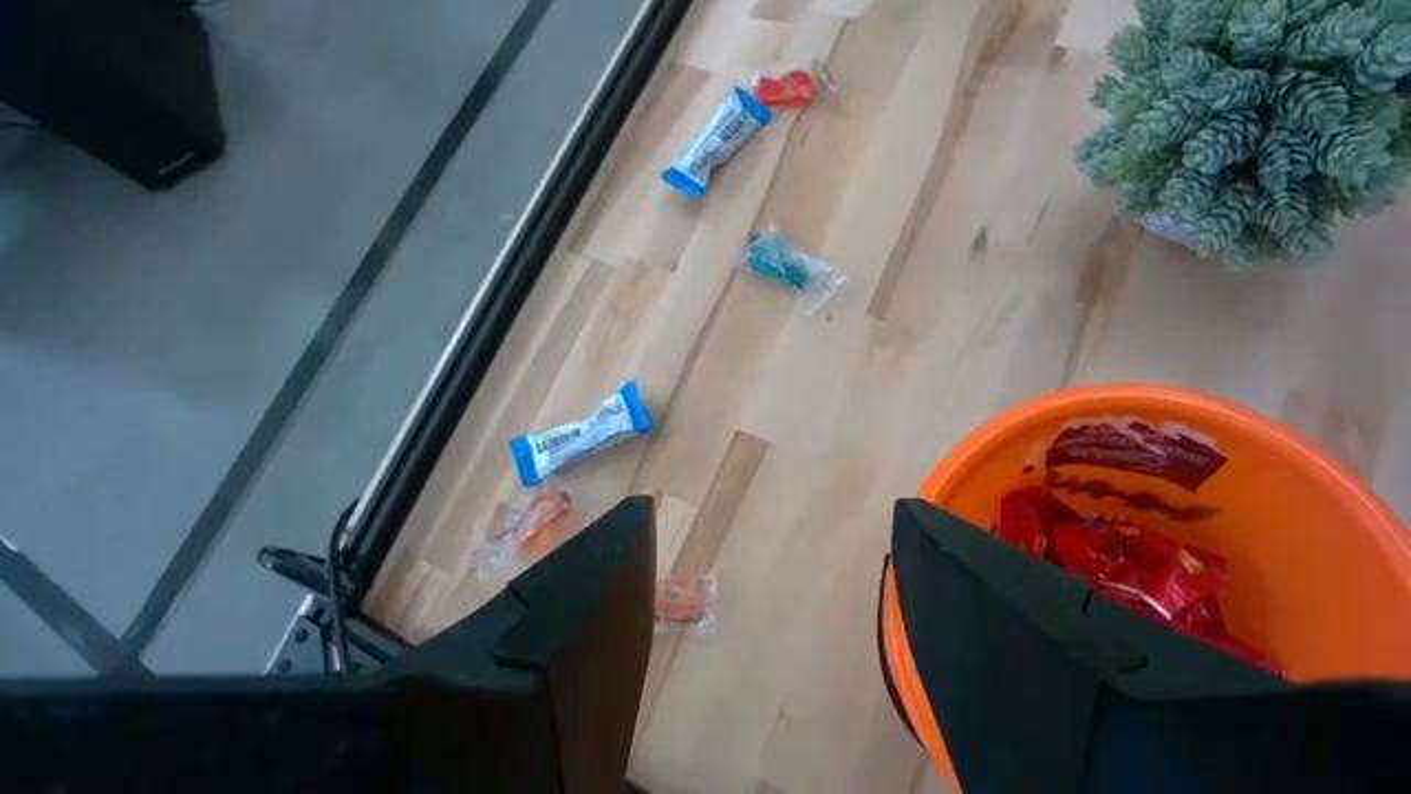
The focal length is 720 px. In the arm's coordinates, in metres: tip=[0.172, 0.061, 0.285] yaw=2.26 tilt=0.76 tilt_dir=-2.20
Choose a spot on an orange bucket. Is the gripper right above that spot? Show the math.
Orange bucket: pixel (1149, 453)
Where the gripper would land: (866, 642)
Offset right in the picture ≈ 0.120 m
Offset up in the picture ≈ 0.062 m
Picture right, in the arm's axes = (cos(yaw), sin(yaw)) = (cos(2.26), sin(2.26)) = (-0.636, 0.772)
Picture up, in the arm's axes = (-sin(yaw), cos(yaw)) = (-0.772, -0.636)
Move = offset right * picture right + offset up * picture up = 0.120 * (-0.636, 0.772) + 0.062 * (-0.772, -0.636) = (-0.124, 0.053) m
Goal = tip + move = (0.172, 0.061) + (-0.124, 0.053) = (0.048, 0.114) m
Length of the move = sqrt((-0.124)^2 + 0.053^2) = 0.135 m
Lined up (within 0.02 m)? 0.135 >= 0.02, so no
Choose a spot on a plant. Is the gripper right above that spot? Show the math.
Plant: pixel (1251, 144)
Where the gripper would land: (866, 642)
Offset right in the picture ≈ 0.184 m
Offset up in the picture ≈ 0.192 m
Picture right, in the arm's axes = (cos(yaw), sin(yaw)) = (cos(2.26), sin(2.26)) = (-0.636, 0.772)
Picture up, in the arm's axes = (-sin(yaw), cos(yaw)) = (-0.772, -0.636)
Move = offset right * picture right + offset up * picture up = 0.184 * (-0.636, 0.772) + 0.192 * (-0.772, -0.636) = (-0.265, 0.020) m
Goal = tip + move = (0.172, 0.061) + (-0.265, 0.020) = (-0.093, 0.081) m
Length of the move = sqrt((-0.265)^2 + 0.020^2) = 0.266 m
Lined up (within 0.02 m)? 0.266 >= 0.02, so no
